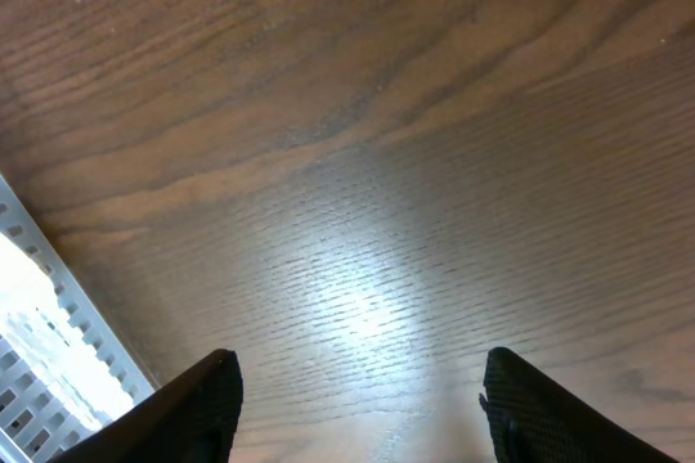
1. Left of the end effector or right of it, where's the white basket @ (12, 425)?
From what I can see, left.
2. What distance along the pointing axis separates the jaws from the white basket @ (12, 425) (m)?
Something like 0.068 m.
